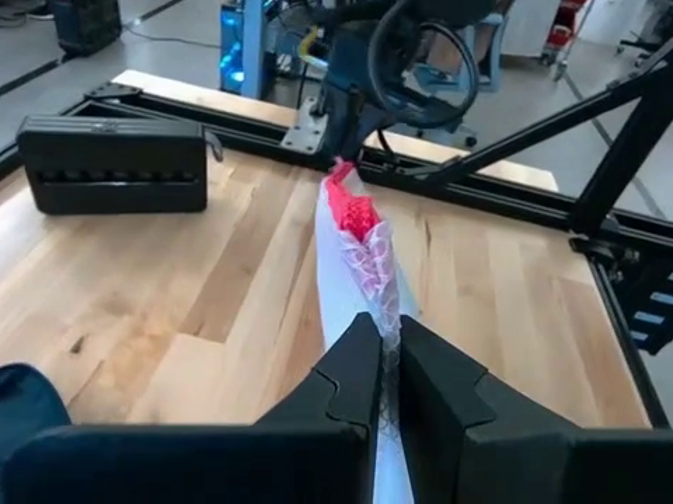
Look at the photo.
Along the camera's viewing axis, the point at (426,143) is 82.9 centimeters out.
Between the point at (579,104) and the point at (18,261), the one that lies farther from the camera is the point at (579,104).
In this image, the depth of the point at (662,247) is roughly 65.5 centimeters.
